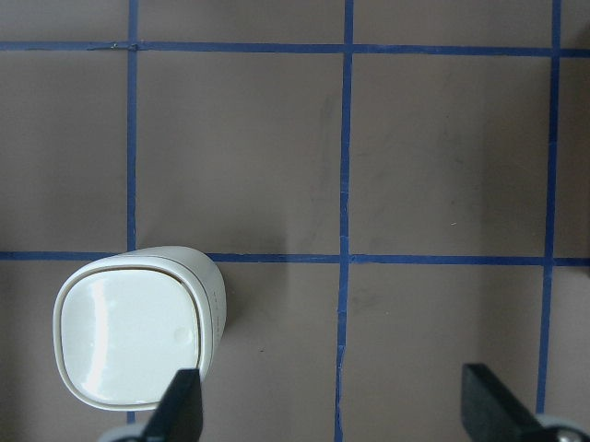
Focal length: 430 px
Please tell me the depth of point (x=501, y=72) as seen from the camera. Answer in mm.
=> 477 mm, roughly.
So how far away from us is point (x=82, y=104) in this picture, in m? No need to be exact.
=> It's about 0.48 m away.
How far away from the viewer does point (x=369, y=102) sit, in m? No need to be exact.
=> Roughly 0.48 m.
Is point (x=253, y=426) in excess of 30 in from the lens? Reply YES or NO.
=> NO
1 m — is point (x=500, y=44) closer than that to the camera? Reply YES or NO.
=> YES
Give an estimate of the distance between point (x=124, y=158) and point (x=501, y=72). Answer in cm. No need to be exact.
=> roughly 43 cm
